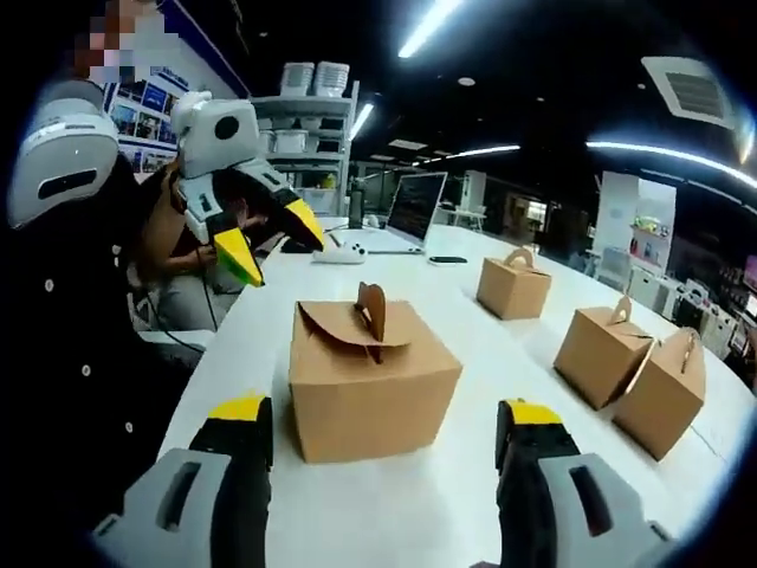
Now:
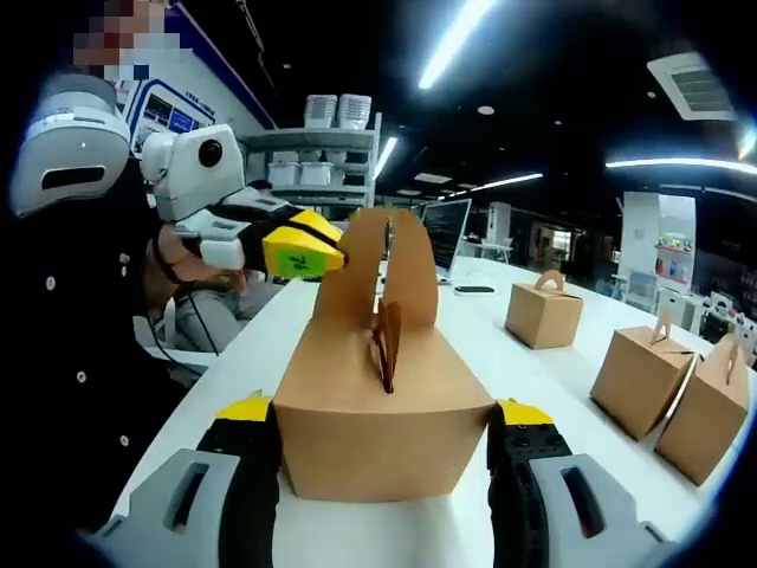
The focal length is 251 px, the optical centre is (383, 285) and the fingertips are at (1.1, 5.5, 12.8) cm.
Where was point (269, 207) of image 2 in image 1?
[273, 187]
